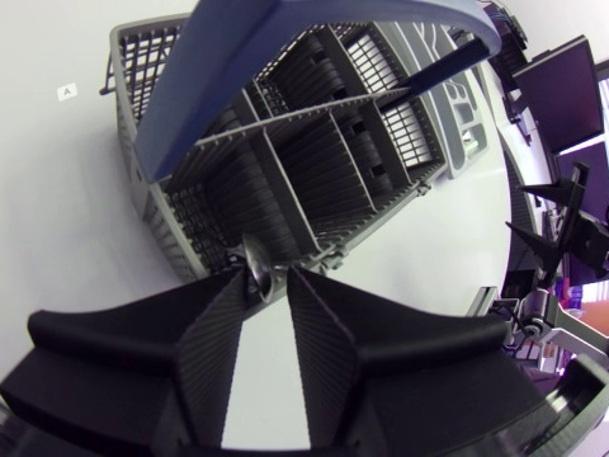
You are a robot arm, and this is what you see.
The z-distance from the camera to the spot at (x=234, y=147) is 14.0 cm.
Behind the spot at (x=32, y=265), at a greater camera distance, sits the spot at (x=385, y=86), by 8.8 cm.
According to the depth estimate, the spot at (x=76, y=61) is 16.2 cm from the camera.
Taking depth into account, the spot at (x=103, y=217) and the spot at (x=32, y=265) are 7.3 cm apart.
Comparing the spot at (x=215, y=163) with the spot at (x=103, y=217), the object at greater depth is the spot at (x=103, y=217).
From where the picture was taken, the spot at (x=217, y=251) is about 21.6 cm away.
